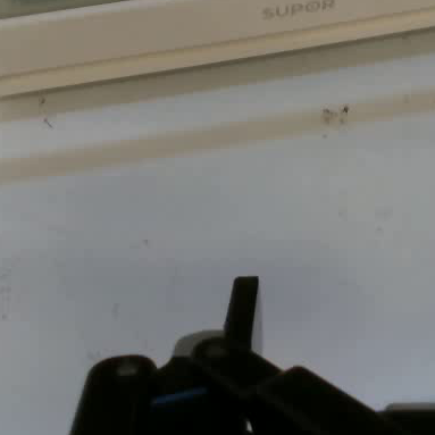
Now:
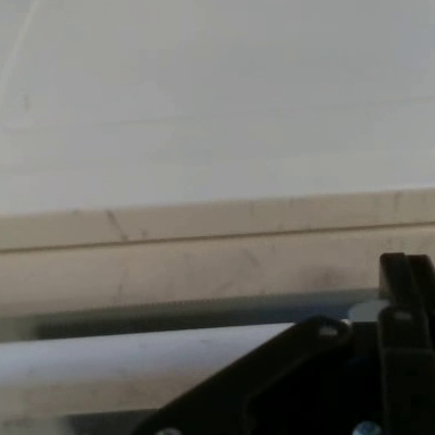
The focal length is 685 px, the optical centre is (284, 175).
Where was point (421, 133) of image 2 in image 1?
out of view
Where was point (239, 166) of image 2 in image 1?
out of view
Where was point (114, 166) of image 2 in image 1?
out of view
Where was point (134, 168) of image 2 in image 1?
out of view
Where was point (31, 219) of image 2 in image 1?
out of view
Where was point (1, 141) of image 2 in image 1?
out of view
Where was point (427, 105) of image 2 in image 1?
out of view
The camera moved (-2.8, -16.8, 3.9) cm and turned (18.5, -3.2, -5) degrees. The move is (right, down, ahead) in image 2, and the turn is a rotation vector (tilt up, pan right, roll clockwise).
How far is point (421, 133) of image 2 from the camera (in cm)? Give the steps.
In image 1: out of view, so can't triangulate
Depth ≈ 26.9 cm
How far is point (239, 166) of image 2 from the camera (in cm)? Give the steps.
In image 1: out of view, so can't triangulate
Depth ≈ 25.3 cm
